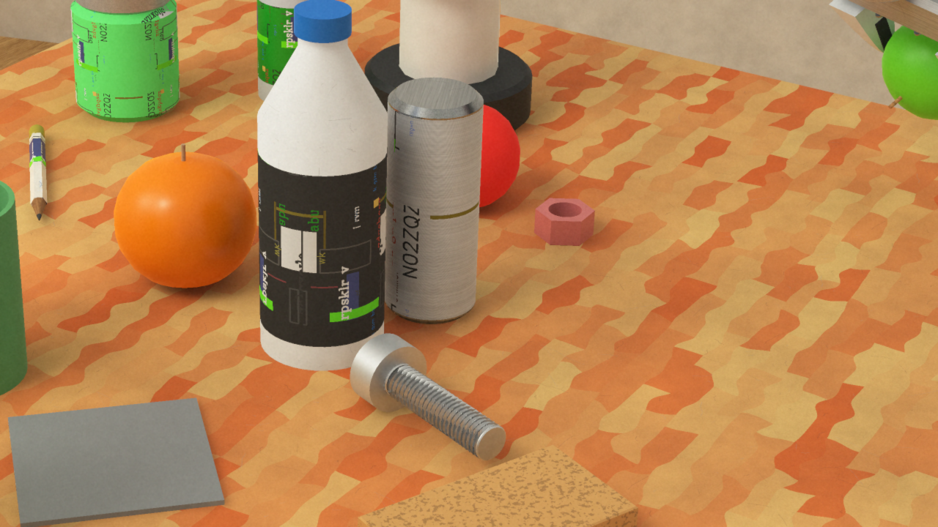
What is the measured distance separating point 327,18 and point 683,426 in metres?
0.28

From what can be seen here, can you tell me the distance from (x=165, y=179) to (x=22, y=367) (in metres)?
0.14

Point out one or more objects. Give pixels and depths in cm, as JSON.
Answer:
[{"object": "bottle", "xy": [322, 199], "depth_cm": 107.9}, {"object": "nut", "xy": [564, 222], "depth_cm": 126.4}]

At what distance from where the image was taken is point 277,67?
4.711 feet

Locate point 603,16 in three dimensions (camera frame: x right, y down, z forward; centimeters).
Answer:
(22.9, -42.1, 349.9)

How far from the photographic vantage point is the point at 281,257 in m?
1.10

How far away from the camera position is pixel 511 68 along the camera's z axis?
1.43 meters

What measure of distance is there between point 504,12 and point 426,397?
8.307ft

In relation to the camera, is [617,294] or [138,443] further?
[617,294]

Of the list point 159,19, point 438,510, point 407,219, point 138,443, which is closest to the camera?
point 438,510

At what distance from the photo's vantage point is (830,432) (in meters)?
1.09

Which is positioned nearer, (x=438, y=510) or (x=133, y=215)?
(x=438, y=510)

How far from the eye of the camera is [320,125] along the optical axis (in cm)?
106.4

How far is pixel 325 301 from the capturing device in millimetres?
1107

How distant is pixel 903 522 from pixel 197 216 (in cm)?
42.5

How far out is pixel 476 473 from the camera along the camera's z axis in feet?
3.29

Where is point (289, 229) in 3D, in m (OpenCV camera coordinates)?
(-0.095, -0.018, 1.091)

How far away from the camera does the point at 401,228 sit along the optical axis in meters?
1.15
